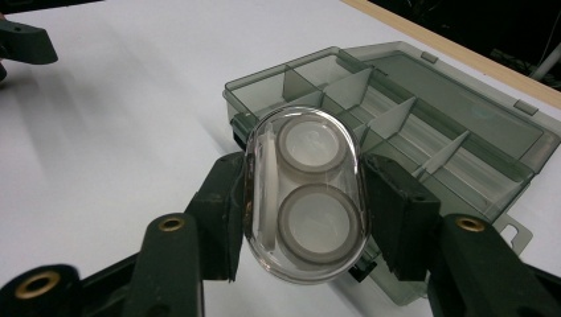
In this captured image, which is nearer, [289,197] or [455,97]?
[289,197]

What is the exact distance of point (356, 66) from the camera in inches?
10.82

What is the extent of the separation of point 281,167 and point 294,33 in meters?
0.352

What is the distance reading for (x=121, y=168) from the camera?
0.221 meters

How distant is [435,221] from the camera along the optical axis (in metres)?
0.069

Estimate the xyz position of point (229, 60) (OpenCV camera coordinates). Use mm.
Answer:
(-59, -114, 334)

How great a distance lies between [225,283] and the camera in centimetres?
17.1

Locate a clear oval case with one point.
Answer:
(303,194)

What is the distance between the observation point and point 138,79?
0.971 feet

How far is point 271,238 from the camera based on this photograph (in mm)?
75

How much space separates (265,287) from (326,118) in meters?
0.123

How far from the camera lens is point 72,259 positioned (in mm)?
173

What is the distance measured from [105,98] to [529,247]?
0.372m

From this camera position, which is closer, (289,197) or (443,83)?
(289,197)

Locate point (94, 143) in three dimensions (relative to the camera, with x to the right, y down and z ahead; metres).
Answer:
(-0.152, -0.012, 0.235)

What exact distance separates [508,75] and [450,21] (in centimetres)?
154.7

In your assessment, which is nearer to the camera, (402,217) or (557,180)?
(402,217)

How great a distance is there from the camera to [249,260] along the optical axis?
181 mm
